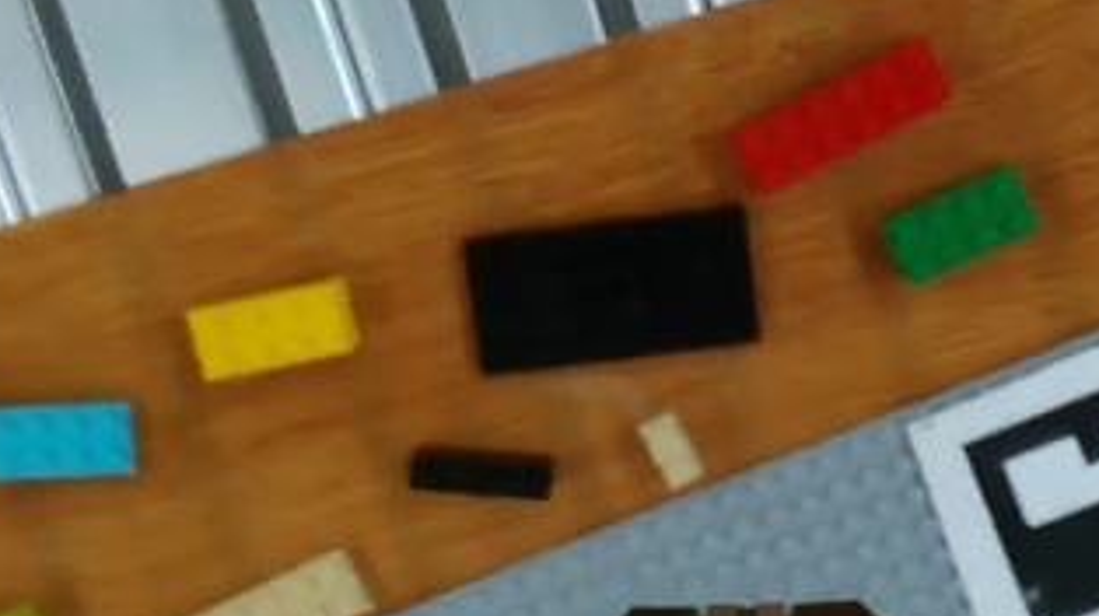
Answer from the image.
Suppose the camera were aimed squarely at the red block at (x=890, y=92). Which way, left or right, should it pan to center the black block at (x=617, y=288)?
[1] right
[2] left
-> [2] left
Looking from the camera, should the label 'the black block at (x=617, y=288) is on the right of the green Lego block at (x=974, y=218)' be rejected?
[1] yes
[2] no
-> [1] yes
In a top-to-bottom list of what's in the photo, would the red block at (x=890, y=92) be placed ahead of the green Lego block at (x=974, y=218)?
[1] yes
[2] no
-> [1] yes
If the camera swivels sideways, in which direction, left or right, does the green Lego block at (x=974, y=218) get centred before it is lost?
[1] left
[2] right
-> [2] right
For the longest reach from an image edge to the red block at (x=890, y=92), should the arm enter from the left or right edge?
[1] left
[2] right
-> [1] left
